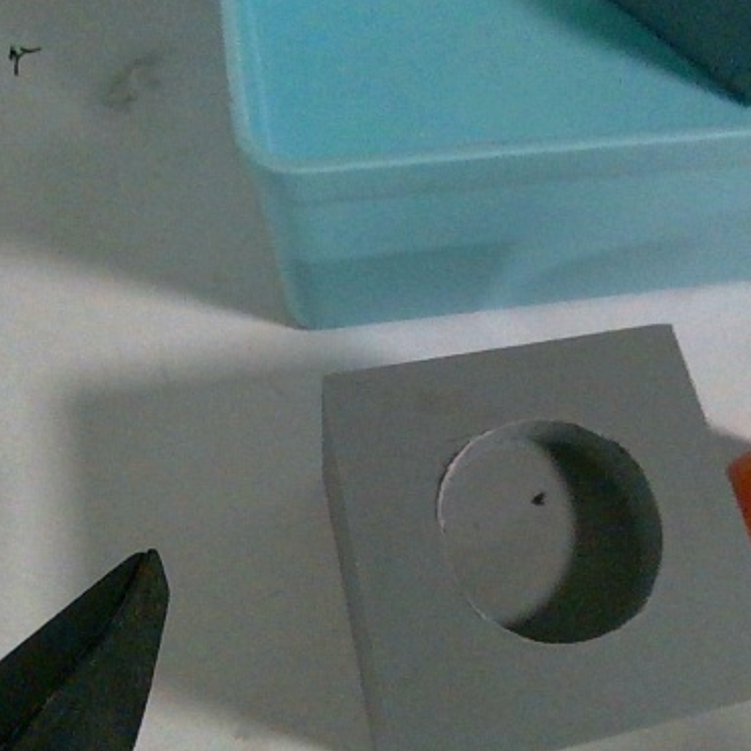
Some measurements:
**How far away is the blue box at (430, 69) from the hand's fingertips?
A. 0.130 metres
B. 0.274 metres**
B

